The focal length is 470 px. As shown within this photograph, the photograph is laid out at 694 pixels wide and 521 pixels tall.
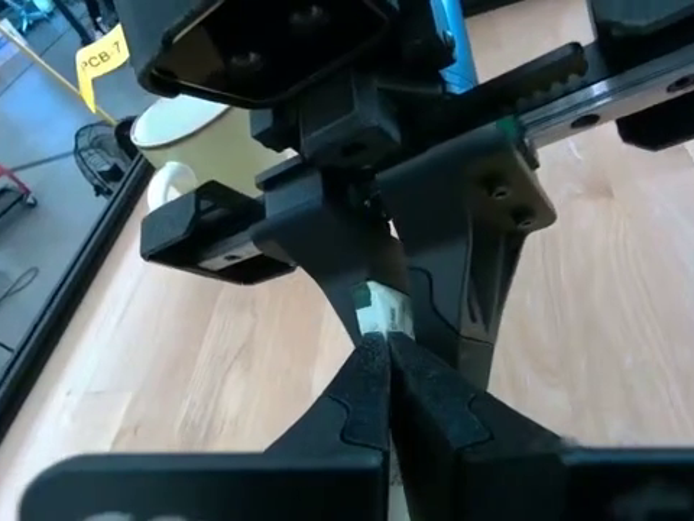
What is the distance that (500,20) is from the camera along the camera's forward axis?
1.571 feet

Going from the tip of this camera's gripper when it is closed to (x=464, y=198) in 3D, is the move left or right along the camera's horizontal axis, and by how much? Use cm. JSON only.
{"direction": "right", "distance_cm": 1.9}

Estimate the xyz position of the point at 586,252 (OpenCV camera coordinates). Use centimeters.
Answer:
(13.8, -0.4, 27.3)

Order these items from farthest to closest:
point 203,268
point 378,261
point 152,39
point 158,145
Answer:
point 158,145 → point 203,268 → point 378,261 → point 152,39

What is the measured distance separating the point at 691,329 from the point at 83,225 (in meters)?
2.663

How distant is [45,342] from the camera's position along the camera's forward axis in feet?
1.287

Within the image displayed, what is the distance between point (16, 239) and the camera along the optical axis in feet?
8.373

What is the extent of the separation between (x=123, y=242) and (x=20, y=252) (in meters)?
2.481

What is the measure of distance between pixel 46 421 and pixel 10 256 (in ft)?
8.653

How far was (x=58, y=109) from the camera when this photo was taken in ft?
12.611

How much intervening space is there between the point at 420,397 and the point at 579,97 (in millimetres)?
83

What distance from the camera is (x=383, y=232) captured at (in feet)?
0.466

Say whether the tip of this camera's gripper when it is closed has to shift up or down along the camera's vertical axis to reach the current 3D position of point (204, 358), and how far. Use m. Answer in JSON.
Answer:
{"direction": "down", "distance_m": 0.048}

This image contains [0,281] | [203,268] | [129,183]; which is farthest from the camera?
[0,281]

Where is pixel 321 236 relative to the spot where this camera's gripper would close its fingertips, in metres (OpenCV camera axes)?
(-0.015, -0.027, 0.015)

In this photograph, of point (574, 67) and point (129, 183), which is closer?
point (574, 67)

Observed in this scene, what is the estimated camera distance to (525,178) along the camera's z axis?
0.112 metres

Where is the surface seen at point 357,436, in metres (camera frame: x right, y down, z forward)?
(0.001, 0.023, 0.061)

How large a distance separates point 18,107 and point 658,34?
18.002 feet

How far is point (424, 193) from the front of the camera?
0.111 metres

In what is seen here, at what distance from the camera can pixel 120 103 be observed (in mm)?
3369

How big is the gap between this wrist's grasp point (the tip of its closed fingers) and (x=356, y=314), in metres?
0.018

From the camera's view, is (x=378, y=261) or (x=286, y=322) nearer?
(x=378, y=261)

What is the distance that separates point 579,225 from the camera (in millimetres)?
287

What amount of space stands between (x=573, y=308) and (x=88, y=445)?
319 mm

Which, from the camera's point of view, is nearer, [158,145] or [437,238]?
[437,238]

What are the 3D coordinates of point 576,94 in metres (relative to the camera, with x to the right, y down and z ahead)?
(0.055, -0.039, 0.112)
